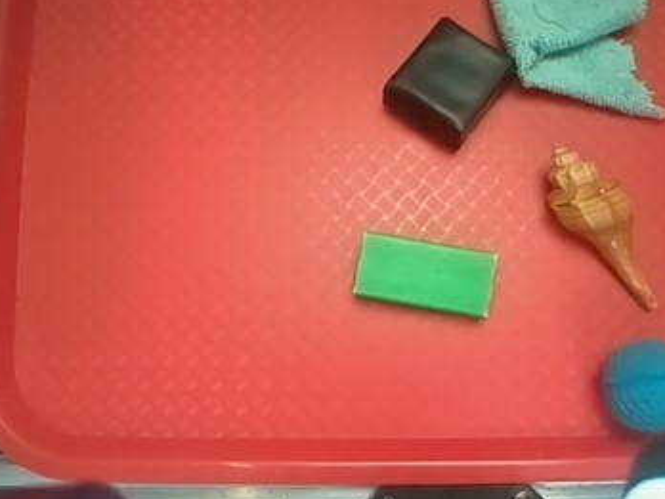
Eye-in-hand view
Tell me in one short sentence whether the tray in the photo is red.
Yes, the tray is red.
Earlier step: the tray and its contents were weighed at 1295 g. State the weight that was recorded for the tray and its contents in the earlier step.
1295 g
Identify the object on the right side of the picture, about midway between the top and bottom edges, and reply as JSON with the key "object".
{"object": "seashell"}
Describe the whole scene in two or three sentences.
A red tray with a textured surface holds several small items, seen from above. There is a green rectangular block near the middle, a shiny black block above it, and a brown spiral seashell to the right. A teal cloth lies in the top right corner, and a blue rounded object is partly visible at the lower right.
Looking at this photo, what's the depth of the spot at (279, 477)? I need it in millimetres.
274
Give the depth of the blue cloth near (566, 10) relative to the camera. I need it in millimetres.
300
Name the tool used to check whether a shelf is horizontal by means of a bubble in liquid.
A spirit level
